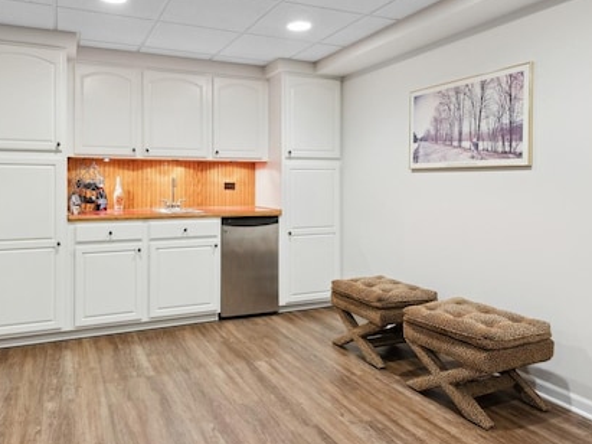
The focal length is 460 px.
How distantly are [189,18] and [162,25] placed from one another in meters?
0.26

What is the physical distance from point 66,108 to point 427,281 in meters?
3.15

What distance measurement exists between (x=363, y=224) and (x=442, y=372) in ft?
6.19

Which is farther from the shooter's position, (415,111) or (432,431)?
(415,111)

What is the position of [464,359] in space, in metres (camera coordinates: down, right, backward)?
(0.70, 0.85, -2.54)

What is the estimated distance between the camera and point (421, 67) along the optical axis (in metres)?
3.68

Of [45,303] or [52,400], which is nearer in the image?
[52,400]

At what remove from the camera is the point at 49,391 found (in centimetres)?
265

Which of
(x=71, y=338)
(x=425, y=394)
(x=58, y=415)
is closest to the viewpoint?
(x=58, y=415)

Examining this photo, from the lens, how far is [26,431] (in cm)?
222

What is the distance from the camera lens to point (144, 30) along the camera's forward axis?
3.32 meters

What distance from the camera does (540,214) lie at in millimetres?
2886

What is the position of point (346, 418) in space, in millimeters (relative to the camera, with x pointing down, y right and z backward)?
(1036, 252, -2547)

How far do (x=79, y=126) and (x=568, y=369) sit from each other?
12.6 feet

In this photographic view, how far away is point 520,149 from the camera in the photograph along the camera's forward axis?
295 cm

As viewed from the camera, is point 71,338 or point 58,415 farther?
point 71,338

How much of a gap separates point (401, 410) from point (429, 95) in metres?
2.24

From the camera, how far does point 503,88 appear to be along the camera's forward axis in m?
3.04

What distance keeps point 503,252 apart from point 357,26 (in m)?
1.88

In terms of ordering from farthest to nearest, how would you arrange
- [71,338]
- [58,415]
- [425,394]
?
[71,338], [425,394], [58,415]

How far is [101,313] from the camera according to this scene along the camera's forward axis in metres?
3.62

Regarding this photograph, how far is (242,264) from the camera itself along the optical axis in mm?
4254

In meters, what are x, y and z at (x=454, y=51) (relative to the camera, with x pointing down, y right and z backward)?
(-1.23, 1.12, -3.38)
